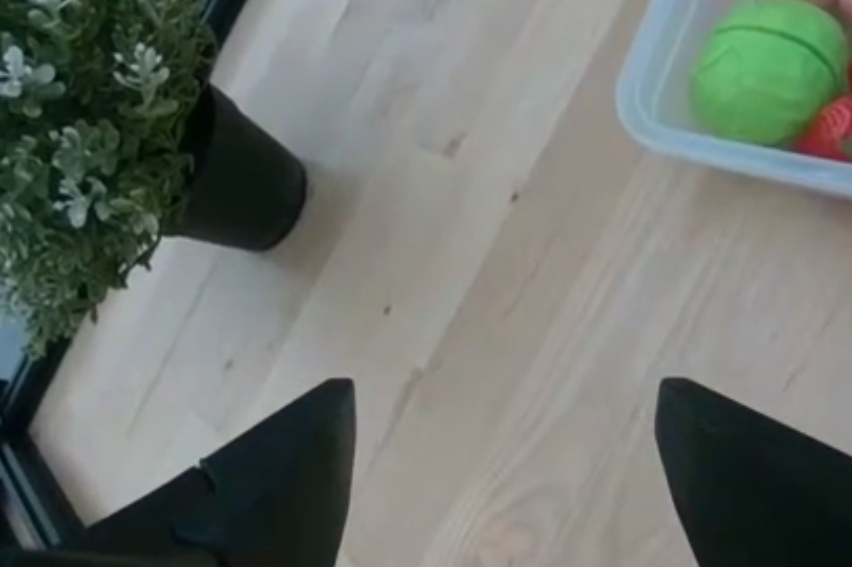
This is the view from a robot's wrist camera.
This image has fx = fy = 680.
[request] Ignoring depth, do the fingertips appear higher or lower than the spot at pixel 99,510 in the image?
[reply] Higher.
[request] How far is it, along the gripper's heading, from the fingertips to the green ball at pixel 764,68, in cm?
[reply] 13.9 cm.
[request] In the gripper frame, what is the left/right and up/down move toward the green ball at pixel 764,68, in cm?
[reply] 9.3 cm to the right, 5.0 cm up.
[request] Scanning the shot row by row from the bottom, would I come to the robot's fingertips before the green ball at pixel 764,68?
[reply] Yes.
